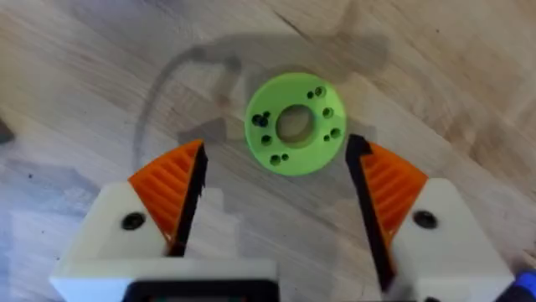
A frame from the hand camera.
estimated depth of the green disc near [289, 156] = 0.266 m
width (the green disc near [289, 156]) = 0.086 m
